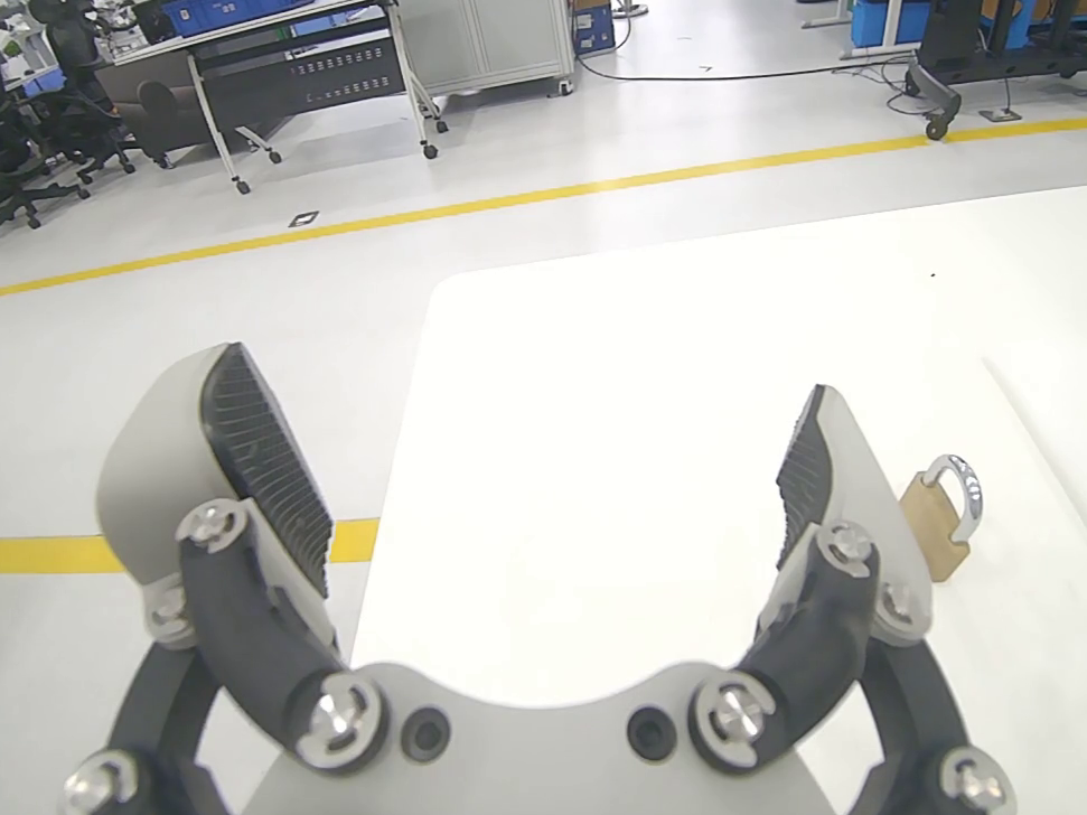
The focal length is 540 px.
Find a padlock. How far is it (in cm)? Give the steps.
Pixel: (944, 535)
Opposite edges: (928, 467), (967, 555)
Size in pixels = √((967 − 928)² + (555 − 467)²) = 96 px
Physical size ≈ 4.6 cm
Distance = focal length × physical size / size in pixels = 540 × 4.6 / 96 = 25.9 cm
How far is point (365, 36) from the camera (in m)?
2.49
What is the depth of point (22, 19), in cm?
327.3
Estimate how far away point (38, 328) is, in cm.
215.0
